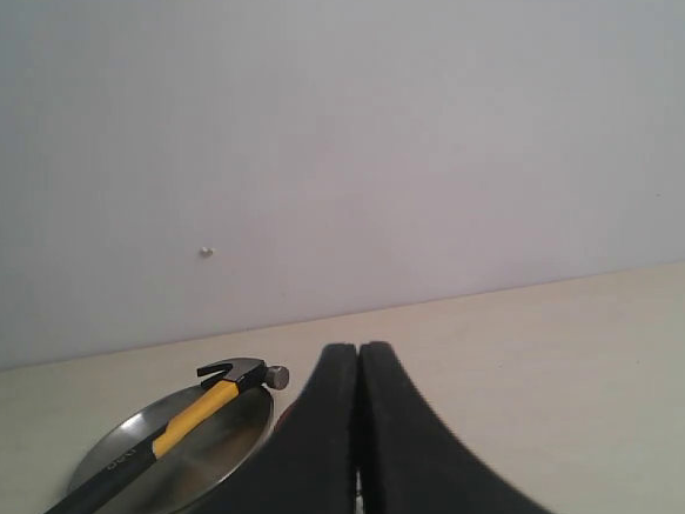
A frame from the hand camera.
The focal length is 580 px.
1. I need to know: is the spot at pixel (400, 27) over 40 centimetres from the camera?
yep
2. I need to know: is the spot at pixel (267, 302) over 40 centimetres from the camera?
yep
3. I need to know: is the spot at pixel (506, 314) over 90 centimetres from the camera?
nope
